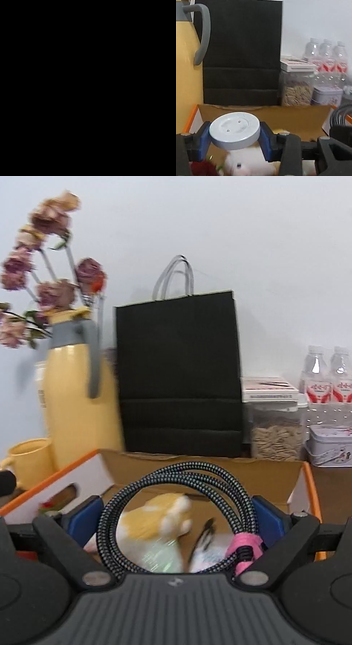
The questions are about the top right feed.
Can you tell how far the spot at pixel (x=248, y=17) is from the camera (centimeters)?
50.1 centimeters
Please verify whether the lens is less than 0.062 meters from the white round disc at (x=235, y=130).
no
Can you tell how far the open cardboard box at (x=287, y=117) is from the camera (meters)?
0.433 meters
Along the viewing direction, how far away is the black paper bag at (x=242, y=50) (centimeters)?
52.1 centimeters
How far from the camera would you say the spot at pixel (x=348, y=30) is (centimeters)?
71.2 centimeters
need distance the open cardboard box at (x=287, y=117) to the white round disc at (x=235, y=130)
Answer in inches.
12.6 inches
